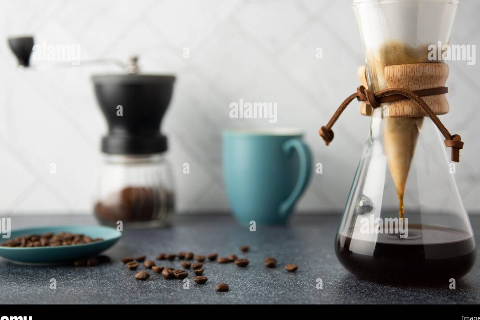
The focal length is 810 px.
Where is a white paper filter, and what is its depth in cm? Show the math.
Position in the image: (406, 9)
Opposite edges: (356, 11), (455, 5)
Span in pixels = √((455 - 356)² + (11 - 5)²) = 99 px
Actual span ≈ 7.4 cm
Distance from the camera = focal length × actual span / span in pixels = 810 × 7.4 / 99 = 60.5 cm
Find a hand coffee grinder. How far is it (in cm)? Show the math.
Position in the image: (126, 140)
Opposite edges: (97, 59), (157, 226)
Span in pixels = √((157 - 97)² + (226 - 59)²) = 177 px
Actual span ≈ 18.3 cm
Distance from the camera = focal length × actual span / span in pixels = 810 × 18.3 / 177 = 83.7 cm
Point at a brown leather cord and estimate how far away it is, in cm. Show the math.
Position in the image: (393, 97)
Opposite edges: (340, 105), (461, 137)
Span in pixels = √((461 - 340)² + (137 - 105)²) = 125 px
Actual span ≈ 9.4 cm
Distance from the camera = focal length × actual span / span in pixels = 810 × 9.4 / 125 = 60.9 cm
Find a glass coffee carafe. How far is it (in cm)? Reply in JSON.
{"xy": [404, 145], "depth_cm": 60.7}
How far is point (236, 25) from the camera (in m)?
0.921
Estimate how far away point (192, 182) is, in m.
0.938
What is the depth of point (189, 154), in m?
0.938
